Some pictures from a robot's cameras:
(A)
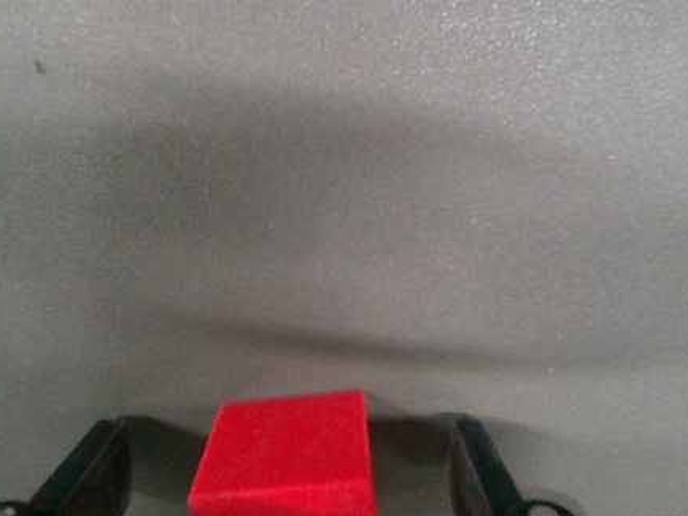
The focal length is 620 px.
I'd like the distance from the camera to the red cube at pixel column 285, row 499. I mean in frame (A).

11.4 centimeters, roughly.

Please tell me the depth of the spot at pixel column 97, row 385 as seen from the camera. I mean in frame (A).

The depth is 14.6 centimeters.

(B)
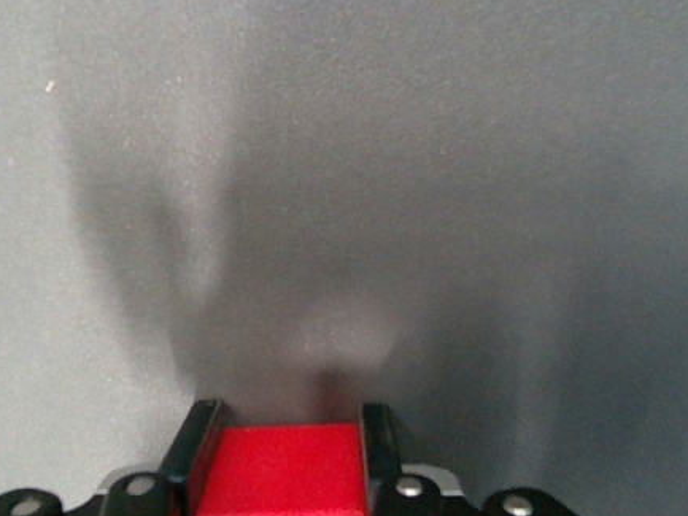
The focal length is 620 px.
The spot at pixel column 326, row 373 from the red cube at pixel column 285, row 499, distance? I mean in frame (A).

It's about 3.7 centimeters.

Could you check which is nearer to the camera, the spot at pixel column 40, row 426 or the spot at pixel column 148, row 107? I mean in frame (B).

The spot at pixel column 148, row 107 is closer.

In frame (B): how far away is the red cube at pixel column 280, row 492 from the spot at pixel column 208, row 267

Roughly 5.1 centimeters in a straight line.

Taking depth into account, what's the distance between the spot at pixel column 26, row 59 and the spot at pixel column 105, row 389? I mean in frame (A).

Estimated: 7.8 centimeters.

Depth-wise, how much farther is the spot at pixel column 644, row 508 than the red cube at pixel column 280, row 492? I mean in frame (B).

That's about 3.7 centimeters.

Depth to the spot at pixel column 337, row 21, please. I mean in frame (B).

It's about 12.0 centimeters away.

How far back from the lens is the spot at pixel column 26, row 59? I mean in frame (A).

Close to 12.6 centimeters.

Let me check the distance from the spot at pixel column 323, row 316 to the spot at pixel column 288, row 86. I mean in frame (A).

Estimated: 5.2 centimeters.

